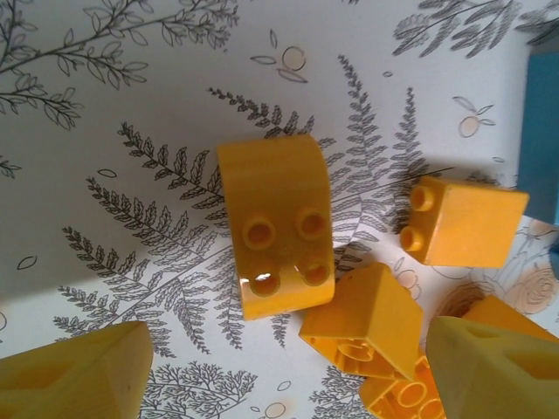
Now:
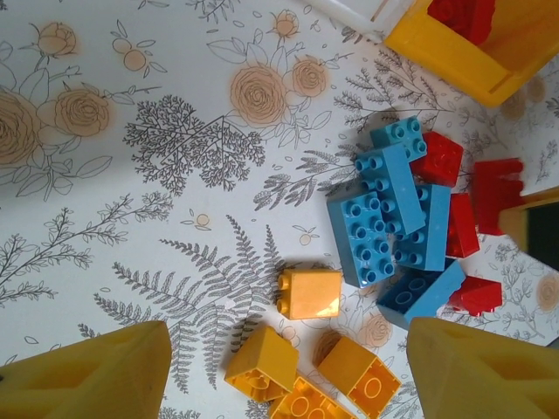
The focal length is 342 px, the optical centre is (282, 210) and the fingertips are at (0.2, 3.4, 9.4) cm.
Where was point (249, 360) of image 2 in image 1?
[348, 318]
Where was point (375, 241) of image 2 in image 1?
out of view
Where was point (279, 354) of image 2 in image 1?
[398, 319]
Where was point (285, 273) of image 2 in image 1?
[427, 183]
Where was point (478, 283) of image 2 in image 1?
out of view
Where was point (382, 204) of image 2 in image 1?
out of view
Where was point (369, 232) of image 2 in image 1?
out of view
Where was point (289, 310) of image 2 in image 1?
[425, 248]
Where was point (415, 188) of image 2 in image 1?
out of view
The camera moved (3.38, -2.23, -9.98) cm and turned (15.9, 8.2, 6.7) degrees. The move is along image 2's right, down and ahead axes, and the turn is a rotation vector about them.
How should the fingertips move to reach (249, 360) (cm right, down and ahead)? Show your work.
Same point in image 1: (348, 318)
Lens distortion: small
With the camera's turn undone = (348, 318) rotated by (-15.9, -8.2, -6.7) degrees = (323, 425)
Shift in x = 323 − 249 = 74 px
Pixels from centre = 323 − 282 = 41 px
Depth = (focal length × move right − pixels from centre × move ahead) / shift = (342 × 3.38 − 41 × (-9.98)) / 74 = (1155.96 − (-409.18)) / 74 = 1565.14 / 74 = 21.2 cm
Right of the camera = (x − centre x) × depth / focal length = (249 − 282) × 21.2 / 342 = -2.0 cm
Down from the camera = (y − centre y) × depth / focal length = (360 − 210) × 21.2 / 342 = 9.3 cm
Offset = (right, down, depth) − fingertips = (-2.0, 9.3, 21.2) − (0.2, 3.4, 9.4) = (-2.2, 5.9, 11.8) cm
Is that point where the fingertips would close? no
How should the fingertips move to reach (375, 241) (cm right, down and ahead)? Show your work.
Same point in image 1: out of view, so can't triangulate
Estimated depth ≈ 24.2 cm
Right of the camera = (x − centre x) × depth / focal length = (375 − 282) × 24.2 / 342 = 6.6 cm
Down from the camera = (y − centre y) × depth / focal length = (241 − 210) × 24.2 / 342 = 2.2 cm
Offset = (right, down, depth) − fingertips = (6.6, 2.2, 24.2) − (0.2, 3.4, 9.4) = (6.4, -1.2, 14.8) cm
Is that point where the fingertips would close? no
